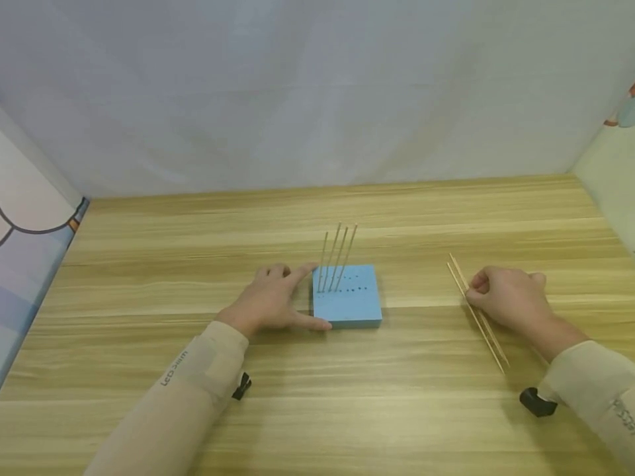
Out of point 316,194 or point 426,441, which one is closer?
point 426,441

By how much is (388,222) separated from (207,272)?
13.66 inches

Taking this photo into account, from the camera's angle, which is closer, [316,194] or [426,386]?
[426,386]

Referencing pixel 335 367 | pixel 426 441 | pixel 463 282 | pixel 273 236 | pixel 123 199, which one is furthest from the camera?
pixel 123 199

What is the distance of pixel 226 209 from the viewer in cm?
66.8

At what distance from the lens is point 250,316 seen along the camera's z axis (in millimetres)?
416

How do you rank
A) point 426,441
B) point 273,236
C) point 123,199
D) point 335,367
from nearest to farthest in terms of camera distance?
point 426,441, point 335,367, point 273,236, point 123,199

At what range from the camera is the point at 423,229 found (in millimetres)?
626

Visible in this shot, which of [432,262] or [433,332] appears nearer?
[433,332]

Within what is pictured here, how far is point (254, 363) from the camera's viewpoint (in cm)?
50.3

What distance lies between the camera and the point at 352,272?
0.533 metres

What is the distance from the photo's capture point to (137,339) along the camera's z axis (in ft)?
1.728

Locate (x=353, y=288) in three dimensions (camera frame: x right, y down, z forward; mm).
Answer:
(54, 86, 518)

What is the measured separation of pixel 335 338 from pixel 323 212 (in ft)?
0.882

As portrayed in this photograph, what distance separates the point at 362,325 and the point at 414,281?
0.134 metres

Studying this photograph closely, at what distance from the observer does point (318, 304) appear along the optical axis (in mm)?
508

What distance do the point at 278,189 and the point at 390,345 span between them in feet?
1.299

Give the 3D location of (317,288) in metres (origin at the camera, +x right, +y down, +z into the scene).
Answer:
(0.000, 0.087, 0.523)

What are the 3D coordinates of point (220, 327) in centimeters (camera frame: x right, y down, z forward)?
(-11.6, 11.8, 39.5)

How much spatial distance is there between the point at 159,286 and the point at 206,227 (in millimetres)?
146

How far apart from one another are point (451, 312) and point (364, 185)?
31.4 cm

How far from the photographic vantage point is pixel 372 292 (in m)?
0.512

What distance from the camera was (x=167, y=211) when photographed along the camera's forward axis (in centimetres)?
66.5
